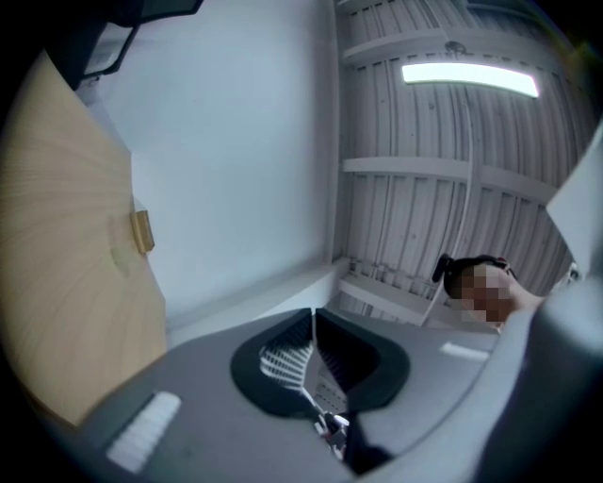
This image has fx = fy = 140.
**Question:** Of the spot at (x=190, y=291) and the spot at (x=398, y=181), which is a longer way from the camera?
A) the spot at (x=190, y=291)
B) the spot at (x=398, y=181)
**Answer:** B)

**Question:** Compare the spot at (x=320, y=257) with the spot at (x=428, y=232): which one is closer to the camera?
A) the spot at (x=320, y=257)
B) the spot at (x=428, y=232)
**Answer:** B)

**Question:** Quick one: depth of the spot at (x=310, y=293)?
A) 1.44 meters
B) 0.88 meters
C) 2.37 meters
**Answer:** A)

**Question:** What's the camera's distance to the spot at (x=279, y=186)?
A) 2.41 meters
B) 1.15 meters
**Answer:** B)

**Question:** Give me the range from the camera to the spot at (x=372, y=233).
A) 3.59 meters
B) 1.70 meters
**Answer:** B)

